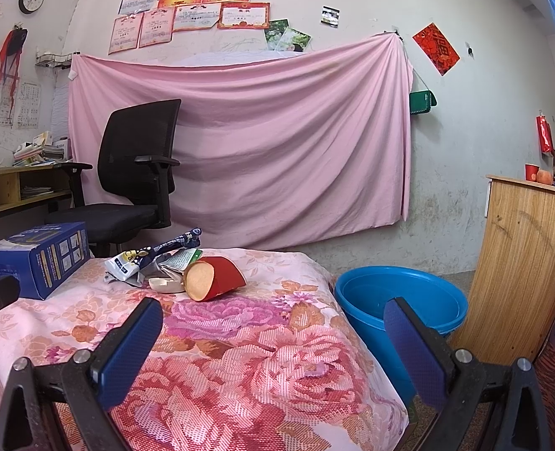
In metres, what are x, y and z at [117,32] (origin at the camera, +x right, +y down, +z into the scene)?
(-0.949, -1.173, 0.981)

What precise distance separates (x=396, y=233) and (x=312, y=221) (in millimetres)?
563

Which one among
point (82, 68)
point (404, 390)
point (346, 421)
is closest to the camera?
point (346, 421)

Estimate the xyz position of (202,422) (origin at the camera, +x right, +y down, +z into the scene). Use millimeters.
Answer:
(-46, 125, 122)

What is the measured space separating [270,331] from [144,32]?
1.627 metres

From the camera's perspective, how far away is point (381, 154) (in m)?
1.247

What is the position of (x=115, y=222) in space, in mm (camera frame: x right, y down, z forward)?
(-504, -11, 687)

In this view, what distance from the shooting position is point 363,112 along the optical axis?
3.947 ft

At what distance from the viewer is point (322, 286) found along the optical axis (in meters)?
0.393

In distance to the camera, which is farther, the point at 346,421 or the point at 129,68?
the point at 129,68

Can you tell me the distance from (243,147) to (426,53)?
54.28 inches

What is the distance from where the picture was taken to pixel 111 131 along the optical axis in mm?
1033

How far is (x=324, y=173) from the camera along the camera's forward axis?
124.7 cm

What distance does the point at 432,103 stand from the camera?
1.123m

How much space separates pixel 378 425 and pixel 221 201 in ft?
3.841

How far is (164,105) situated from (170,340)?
1.121m

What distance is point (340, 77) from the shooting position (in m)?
1.168

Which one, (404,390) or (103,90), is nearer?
(404,390)

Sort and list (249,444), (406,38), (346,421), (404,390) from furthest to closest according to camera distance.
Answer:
1. (406,38)
2. (404,390)
3. (346,421)
4. (249,444)

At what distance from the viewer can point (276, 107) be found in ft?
3.850

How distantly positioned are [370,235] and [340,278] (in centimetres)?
100.6

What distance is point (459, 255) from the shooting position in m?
1.534

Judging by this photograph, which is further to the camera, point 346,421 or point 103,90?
point 103,90
